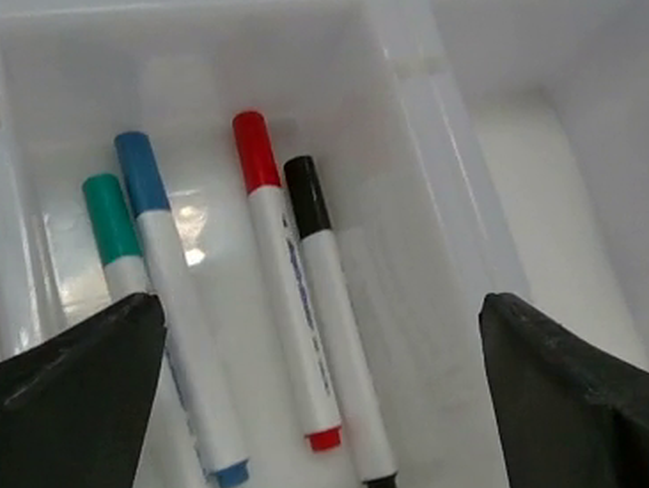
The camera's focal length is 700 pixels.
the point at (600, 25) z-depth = 23.8 centimeters.
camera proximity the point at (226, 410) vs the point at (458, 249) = The point at (458, 249).
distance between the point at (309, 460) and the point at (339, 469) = 1.0 centimeters.
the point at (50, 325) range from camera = 14.9 centimeters.
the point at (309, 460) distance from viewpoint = 21.7 centimeters.
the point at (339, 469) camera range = 21.9 centimeters.
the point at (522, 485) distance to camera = 11.8 centimeters.
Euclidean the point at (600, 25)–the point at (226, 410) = 18.1 centimeters.
